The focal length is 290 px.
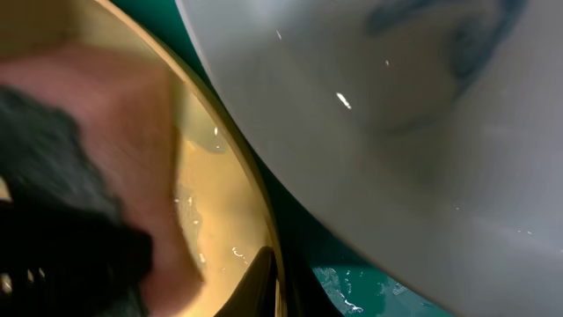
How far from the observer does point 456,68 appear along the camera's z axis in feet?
0.23

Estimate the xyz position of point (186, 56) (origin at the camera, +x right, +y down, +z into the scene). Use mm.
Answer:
(-27, -29, 82)

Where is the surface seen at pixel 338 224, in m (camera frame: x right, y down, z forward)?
(0.017, 0.019, 0.084)

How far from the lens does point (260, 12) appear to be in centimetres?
7.2

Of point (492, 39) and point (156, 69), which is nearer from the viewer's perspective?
point (492, 39)

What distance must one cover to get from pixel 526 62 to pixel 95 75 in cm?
11.2

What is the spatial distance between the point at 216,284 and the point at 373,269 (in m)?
0.06

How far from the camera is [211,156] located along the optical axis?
89 millimetres

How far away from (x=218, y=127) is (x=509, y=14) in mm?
75

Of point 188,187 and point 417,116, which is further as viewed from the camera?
point 188,187

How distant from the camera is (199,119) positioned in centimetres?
8.6

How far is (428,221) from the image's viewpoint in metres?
0.08

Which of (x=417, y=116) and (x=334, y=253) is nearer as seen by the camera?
(x=417, y=116)

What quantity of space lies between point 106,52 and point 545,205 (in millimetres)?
130

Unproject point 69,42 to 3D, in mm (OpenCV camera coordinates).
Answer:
(-65, -35, 87)

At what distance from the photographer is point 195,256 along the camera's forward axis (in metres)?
0.10

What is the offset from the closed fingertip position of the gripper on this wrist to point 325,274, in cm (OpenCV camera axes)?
(1.6, 0.6, 0.4)

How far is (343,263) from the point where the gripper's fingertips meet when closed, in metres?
0.02

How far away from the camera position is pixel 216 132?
8.5 cm

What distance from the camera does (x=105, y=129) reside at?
0.270 ft

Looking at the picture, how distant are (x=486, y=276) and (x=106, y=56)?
129mm

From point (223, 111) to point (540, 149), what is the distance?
0.08 metres

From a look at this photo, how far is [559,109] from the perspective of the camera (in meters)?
0.07

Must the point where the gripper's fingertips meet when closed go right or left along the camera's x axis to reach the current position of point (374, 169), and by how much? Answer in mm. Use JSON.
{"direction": "right", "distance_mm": 27}
